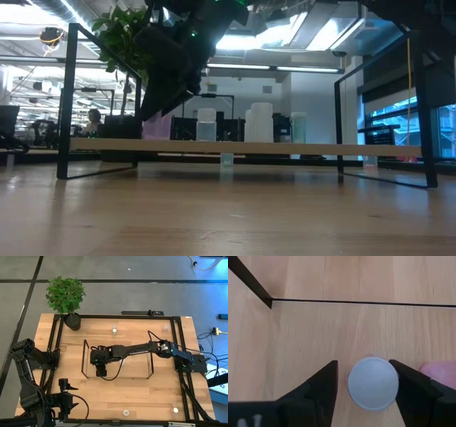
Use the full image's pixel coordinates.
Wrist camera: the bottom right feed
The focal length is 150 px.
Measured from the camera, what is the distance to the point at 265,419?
0.037 meters

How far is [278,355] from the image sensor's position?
0.467 feet

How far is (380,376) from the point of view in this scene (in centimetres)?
7.8

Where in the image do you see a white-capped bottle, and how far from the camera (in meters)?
[372, 383], 0.078 meters

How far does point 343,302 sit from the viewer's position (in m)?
0.199

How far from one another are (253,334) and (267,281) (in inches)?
2.81

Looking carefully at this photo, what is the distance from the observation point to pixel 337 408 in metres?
0.134

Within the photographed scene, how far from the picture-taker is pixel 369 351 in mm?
143

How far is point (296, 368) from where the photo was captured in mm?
140

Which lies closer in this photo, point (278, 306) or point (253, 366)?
point (278, 306)

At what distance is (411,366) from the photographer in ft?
0.463

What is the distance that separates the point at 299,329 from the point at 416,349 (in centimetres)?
11.2

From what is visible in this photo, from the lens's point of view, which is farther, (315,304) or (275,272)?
(275,272)

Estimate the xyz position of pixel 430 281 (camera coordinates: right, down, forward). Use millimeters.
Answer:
(122, -83, 206)

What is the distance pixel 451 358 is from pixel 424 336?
3.4 centimetres

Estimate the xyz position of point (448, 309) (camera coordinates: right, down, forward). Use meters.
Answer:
(0.110, -0.033, 0.152)

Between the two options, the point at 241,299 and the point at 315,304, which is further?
the point at 241,299
